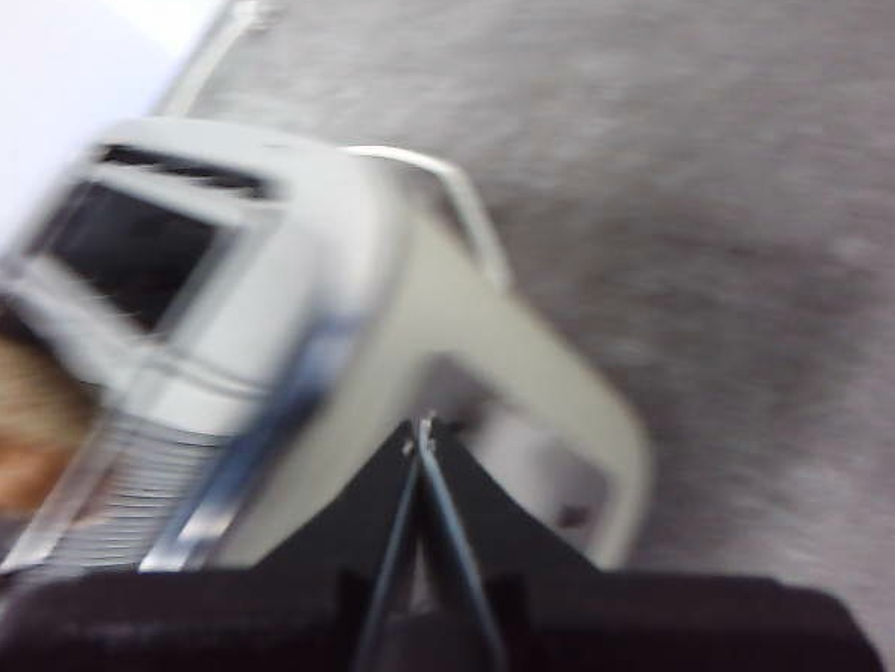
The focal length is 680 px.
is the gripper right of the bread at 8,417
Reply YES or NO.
YES

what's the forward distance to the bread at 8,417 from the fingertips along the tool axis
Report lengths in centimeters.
In the gripper's forward direction, the gap from the tips to the bread at 8,417 measures 5.6 centimeters.

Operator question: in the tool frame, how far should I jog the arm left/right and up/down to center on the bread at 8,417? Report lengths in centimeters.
The in-plane displacement from the gripper axis to the bread at 8,417 amounts to 11.1 centimeters left and 2.2 centimeters down.

